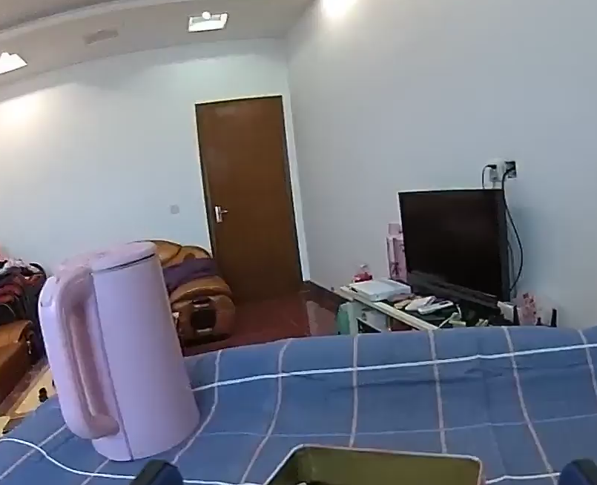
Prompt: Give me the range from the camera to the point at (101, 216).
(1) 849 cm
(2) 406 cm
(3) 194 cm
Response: (2) 406 cm

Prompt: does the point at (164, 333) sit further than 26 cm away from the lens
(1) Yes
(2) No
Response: (1) Yes

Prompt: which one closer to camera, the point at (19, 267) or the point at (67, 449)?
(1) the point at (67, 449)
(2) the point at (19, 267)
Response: (1) the point at (67, 449)

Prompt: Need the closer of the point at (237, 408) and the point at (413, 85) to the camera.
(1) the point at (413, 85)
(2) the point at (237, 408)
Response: (2) the point at (237, 408)

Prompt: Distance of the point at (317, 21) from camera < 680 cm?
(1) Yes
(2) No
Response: (1) Yes

